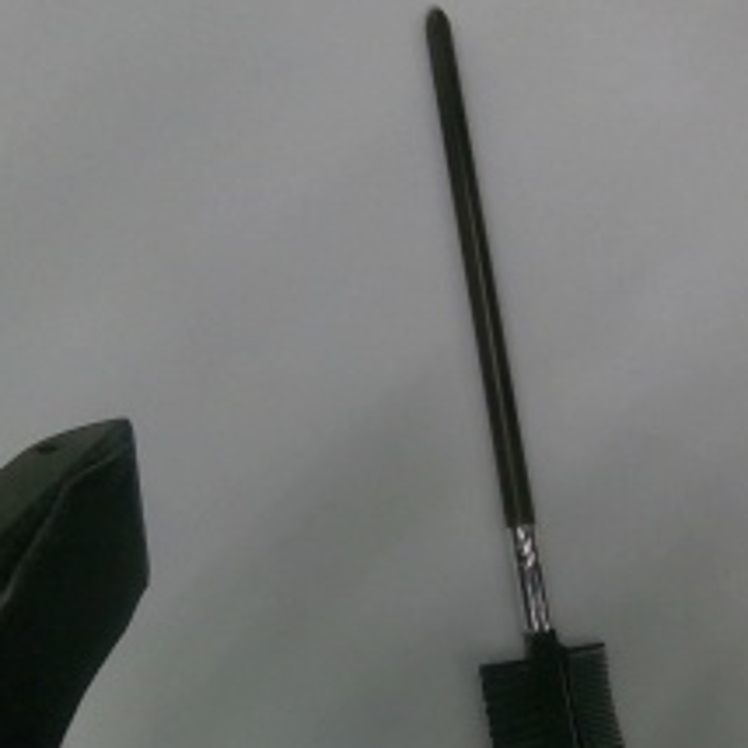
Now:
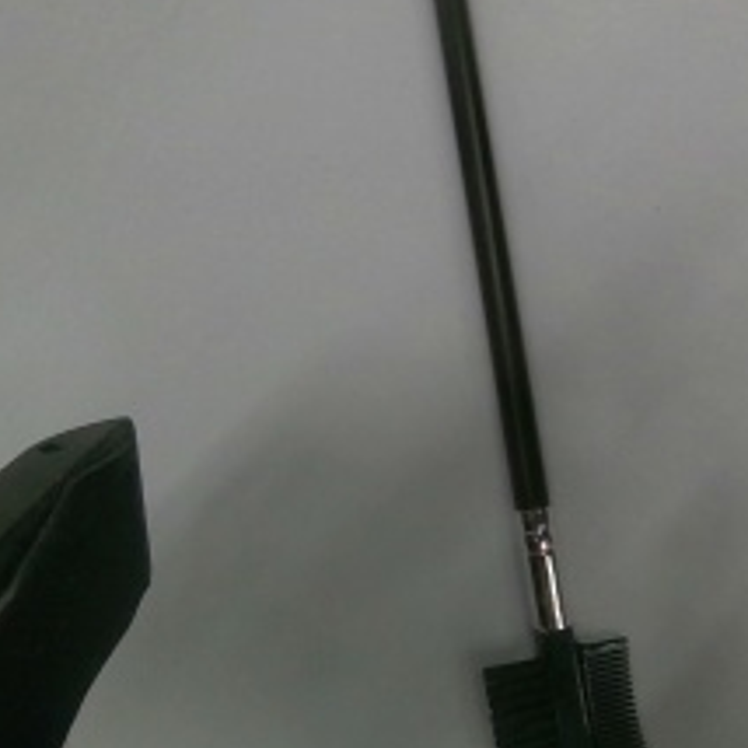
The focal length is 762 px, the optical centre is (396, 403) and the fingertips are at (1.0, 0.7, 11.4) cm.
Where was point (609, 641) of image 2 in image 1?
[590, 645]
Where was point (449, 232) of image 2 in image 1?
[448, 284]
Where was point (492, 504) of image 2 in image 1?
[484, 520]
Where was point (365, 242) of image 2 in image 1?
[378, 293]
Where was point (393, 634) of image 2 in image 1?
[398, 634]
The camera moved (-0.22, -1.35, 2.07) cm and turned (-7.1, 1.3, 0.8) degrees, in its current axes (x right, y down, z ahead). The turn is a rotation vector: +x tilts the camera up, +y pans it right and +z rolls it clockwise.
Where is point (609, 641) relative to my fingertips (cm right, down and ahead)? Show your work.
Match in image 1: (590, 645)
Lens distortion: small
Without the rotation = (590, 645) rotated by (7.1, -1.3, -0.8) degrees = (569, 541)
Parallax in y = 541 - 641 = -100 px
Pixels from centre = 541 - 403 = 138 px
Depth = (focal length · move down - pixels from centre · move ahead) / parallax = (762 · (-1.35) - 138 · 2.07) / (-100) = (-1028.7 - 285.66) / (-100) = -1314.36 / (-100) = 13.1 cm
Right of the camera = (x - centre x) · depth / focal length = (609 - 396) · 13.1 / 762 = 3.7 cm
Down from the camera = (y - centre y) · depth / focal length = (641 - 403) · 13.1 / 762 = 4.1 cm
Offset = (right, down, depth) - fingertips = (3.7, 4.1, 13.1) - (1.0, 0.7, 11.4) = (2.7, 3.4, 1.7) cm
Is that point where the fingertips would close? no
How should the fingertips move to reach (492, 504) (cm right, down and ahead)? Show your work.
Match in image 1: (484, 520)
Lens distortion: small
Without the rotation = (484, 520) rotated by (7.1, -1.3, -0.8) degrees = (467, 423)
Parallax in y = 423 - 504 = -81 px
Pixels from centre = 423 - 403 = 20 px
Depth = (focal length · move down - pixels from centre · move ahead) / parallax = (762 · (-1.35) - 20 · 2.07) / (-81) = (-1028.7 - 41.4) / (-81) = -1070.1 / (-81) = 13.2 cm
Right of the camera = (x - centre x) · depth / focal length = (492 - 396) · 13.2 / 762 = 1.7 cm
Down from the camera = (y - centre y) · depth / focal length = (504 - 403) · 13.2 / 762 = 1.7 cm
Offset = (right, down, depth) - fingertips = (1.7, 1.7, 13.2) - (1.0, 0.7, 11.4) = (0.7, 1.0, 1.8) cm
Is that point where the fingertips would close? maybe
